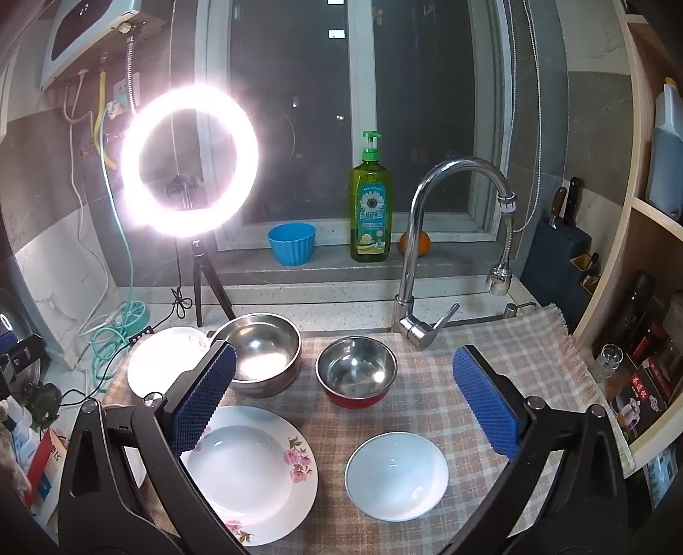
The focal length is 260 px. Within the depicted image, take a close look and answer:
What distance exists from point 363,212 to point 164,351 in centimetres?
49.9

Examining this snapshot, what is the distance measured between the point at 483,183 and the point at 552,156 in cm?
23.8

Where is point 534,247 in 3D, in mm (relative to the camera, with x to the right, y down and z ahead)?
(490, -58, 542)

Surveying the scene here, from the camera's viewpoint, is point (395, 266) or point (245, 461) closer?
point (245, 461)

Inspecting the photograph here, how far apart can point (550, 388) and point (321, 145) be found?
2.284ft

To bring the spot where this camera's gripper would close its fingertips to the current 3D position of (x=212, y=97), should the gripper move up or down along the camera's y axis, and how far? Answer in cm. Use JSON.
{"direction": "up", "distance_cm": 30.2}

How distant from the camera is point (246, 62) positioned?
450 mm

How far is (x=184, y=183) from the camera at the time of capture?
15.83 inches

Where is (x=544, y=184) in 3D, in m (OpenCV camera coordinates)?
(0.481, -0.205, 0.467)

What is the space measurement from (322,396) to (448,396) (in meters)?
0.19

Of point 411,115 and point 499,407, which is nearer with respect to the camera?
point 499,407

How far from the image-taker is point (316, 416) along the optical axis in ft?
1.08

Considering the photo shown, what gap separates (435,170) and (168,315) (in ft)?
2.20

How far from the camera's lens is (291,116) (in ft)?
1.74

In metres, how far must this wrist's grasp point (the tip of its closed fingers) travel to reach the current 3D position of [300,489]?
0.23

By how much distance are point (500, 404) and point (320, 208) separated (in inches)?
24.72

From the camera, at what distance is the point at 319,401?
13.85 inches

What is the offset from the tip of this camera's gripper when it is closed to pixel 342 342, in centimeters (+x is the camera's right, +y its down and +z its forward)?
(-0.1, 7.2, 25.5)

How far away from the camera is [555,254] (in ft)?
1.51

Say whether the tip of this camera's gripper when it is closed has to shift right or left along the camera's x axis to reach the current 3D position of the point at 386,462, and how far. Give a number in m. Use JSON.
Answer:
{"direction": "right", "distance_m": 0.050}

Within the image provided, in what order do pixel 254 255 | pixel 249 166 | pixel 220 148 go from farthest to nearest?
pixel 254 255 → pixel 220 148 → pixel 249 166

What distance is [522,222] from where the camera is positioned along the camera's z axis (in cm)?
54.1

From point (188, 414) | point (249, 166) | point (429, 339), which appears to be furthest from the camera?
point (429, 339)

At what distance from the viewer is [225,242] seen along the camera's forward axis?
2.173 feet

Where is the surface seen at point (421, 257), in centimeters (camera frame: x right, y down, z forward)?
(19.0, -3.1, 61.3)

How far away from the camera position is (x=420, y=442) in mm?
242

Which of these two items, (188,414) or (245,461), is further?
(245,461)
